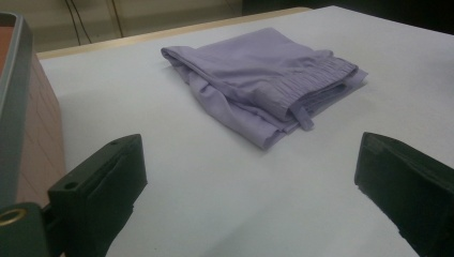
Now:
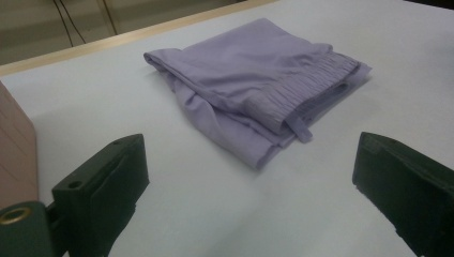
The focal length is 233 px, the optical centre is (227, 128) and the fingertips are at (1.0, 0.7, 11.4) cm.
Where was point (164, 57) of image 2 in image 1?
[180, 52]
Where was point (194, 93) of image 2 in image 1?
[207, 84]
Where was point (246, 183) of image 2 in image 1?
[253, 161]
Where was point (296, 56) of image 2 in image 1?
[300, 58]
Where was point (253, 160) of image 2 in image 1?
[260, 139]
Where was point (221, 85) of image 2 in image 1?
[232, 77]
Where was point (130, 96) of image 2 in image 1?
[146, 86]
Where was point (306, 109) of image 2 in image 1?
[309, 103]
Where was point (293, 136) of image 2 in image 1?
[297, 124]
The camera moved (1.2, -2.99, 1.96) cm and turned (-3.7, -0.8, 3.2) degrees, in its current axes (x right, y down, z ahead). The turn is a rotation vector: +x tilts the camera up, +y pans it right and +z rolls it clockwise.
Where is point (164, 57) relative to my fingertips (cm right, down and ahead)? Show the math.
In image 1: (180, 52)
Lens distortion: small
Corrected for the turn = (180, 52) rotated by (3.7, 0.8, -3.2) degrees = (178, 38)
Disparity in y = 38 − 57 = -19 px
Pixels from centre = 38 − 128 = -90 px
Depth = (focal length × move down − pixels from centre × move ahead) / disparity = (233 × (-2.99) − (-90) × 1.96) / (-19) = (-696.67 − (-176.4)) / (-19) = -520.27 / (-19) = 27.4 cm
Right of the camera = (x − centre x) × depth / focal length = (164 − 227) × 27.4 / 233 = -7.4 cm
Down from the camera = (y − centre y) × depth / focal length = (57 − 128) × 27.4 / 233 = -8.3 cm
From the fingertips = (right, down, depth) − fingertips = (-7.4, -8.3, 27.4) − (1.0, 0.7, 11.4) = (-8.4, -9.0, 16.0) cm
Between the fingers? no
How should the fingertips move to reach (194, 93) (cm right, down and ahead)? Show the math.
In image 1: (207, 84)
Lens distortion: small
Corrected for the turn = (207, 84) rotated by (3.7, 0.8, -3.2) degrees = (207, 69)
Disparity in y = 69 − 93 = -24 px
Pixels from centre = 69 − 128 = -59 px
Depth = (focal length × move down − pixels from centre × move ahead) / disparity = (233 × (-2.99) − (-59) × 1.96) / (-24) = (-696.67 − (-115.64)) / (-24) = -581.03 / (-24) = 24.2 cm
Right of the camera = (x − centre x) × depth / focal length = (194 − 227) × 24.2 / 233 = -3.4 cm
Down from the camera = (y − centre y) × depth / focal length = (93 − 128) × 24.2 / 233 = -3.6 cm
From the fingertips = (right, down, depth) − fingertips = (-3.4, -3.6, 24.2) − (1.0, 0.7, 11.4) = (-4.4, -4.3, 12.8) cm
Between the fingers? no
